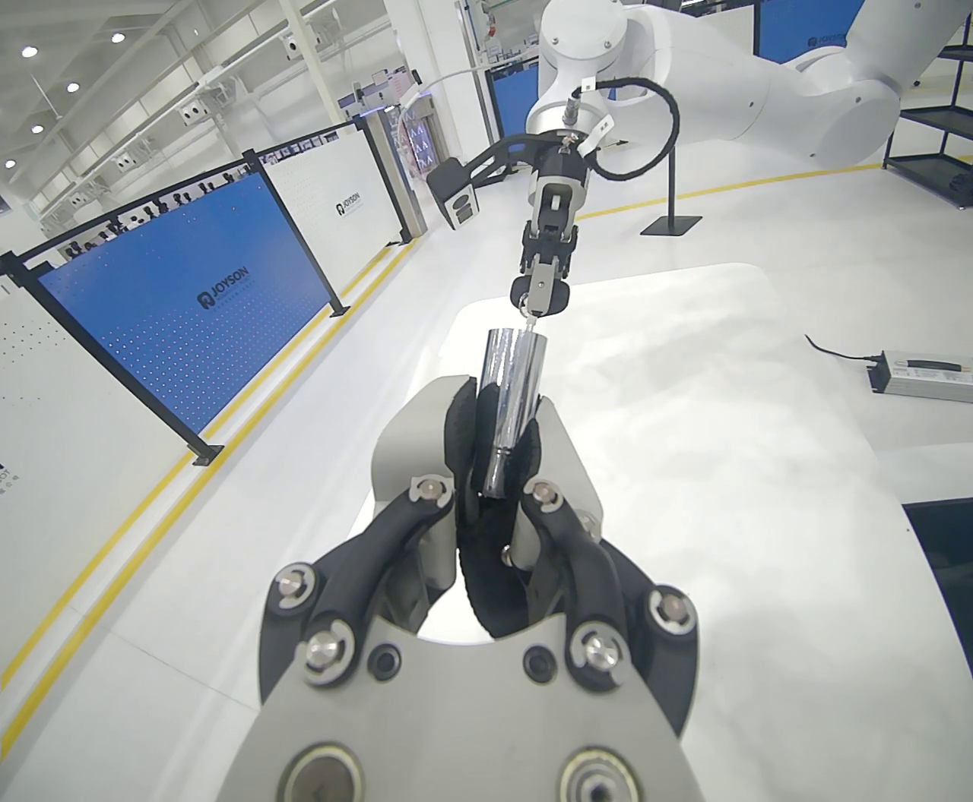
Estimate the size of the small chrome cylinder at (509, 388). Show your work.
Physical size ≈ 5.2 cm
Endpoints: (493, 497), (518, 329)
Size in pixels = √((518 - 493)² + (497 - 329)²) = 170 px
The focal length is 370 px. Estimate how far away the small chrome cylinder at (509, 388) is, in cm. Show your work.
Depth = focal length × physical size / size in pixels = 370 × 5.2 / 170 = 11.3 cm
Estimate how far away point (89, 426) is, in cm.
161.0
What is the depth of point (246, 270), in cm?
220.8
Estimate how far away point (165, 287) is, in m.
1.791
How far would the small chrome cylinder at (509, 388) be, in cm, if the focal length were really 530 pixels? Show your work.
Depth = focal length × physical size / size in pixels = 530 × 5.2 / 170 = 16.2 cm
